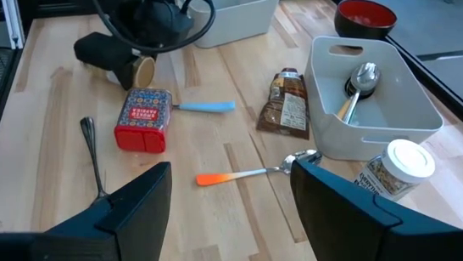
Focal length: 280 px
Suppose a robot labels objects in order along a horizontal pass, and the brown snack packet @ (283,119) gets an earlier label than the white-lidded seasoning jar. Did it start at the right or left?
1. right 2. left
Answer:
2
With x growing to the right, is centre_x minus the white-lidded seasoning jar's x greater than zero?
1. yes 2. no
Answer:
2
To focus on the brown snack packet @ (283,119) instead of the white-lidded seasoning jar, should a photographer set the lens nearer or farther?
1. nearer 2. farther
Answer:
2
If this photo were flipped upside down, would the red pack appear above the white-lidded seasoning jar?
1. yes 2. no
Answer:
2
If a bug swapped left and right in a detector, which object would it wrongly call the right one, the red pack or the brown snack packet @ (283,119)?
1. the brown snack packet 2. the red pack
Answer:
2
